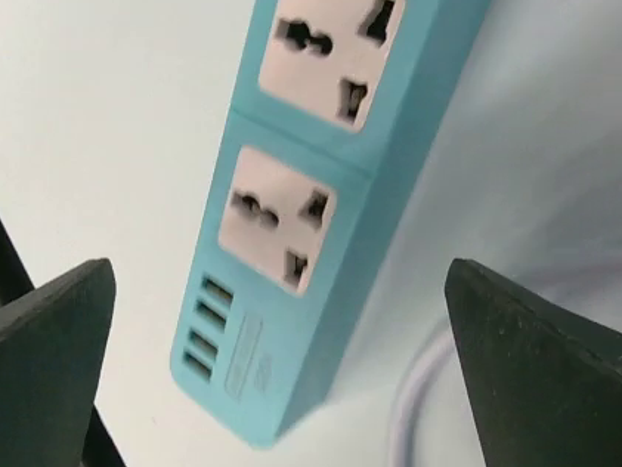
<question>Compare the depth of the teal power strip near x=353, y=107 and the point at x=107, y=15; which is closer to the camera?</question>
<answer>teal power strip near x=353, y=107</answer>
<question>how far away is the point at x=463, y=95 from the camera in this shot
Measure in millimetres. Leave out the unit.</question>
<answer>174</answer>
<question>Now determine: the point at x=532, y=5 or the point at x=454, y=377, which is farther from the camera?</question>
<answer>point at x=454, y=377</answer>
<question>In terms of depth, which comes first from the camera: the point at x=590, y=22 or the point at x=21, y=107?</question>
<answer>point at x=590, y=22</answer>
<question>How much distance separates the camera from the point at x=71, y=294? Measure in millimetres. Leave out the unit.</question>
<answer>118</answer>
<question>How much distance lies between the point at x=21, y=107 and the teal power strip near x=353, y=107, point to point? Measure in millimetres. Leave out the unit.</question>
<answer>203</answer>
